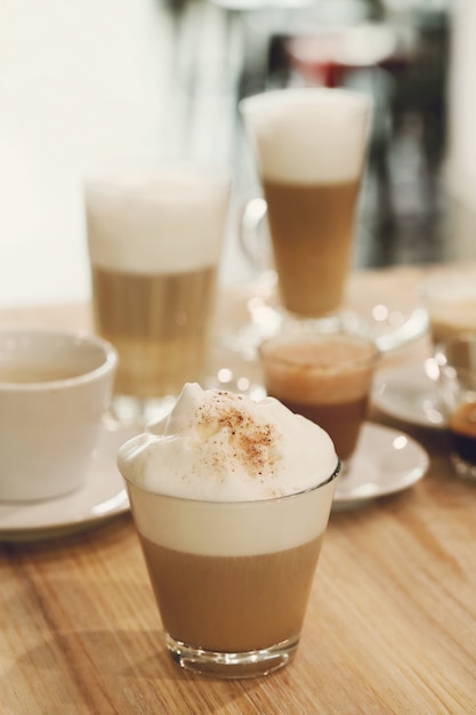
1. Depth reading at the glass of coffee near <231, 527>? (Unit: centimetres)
64.4 cm
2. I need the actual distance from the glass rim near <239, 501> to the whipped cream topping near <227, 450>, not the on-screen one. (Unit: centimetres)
2.4 cm
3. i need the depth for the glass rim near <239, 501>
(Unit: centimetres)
63.9 cm
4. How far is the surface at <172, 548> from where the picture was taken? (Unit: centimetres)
65.8 cm
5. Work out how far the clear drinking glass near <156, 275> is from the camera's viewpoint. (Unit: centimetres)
93.7 cm
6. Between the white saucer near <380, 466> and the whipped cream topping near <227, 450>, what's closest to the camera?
The whipped cream topping
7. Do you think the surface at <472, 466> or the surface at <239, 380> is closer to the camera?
The surface at <472, 466>
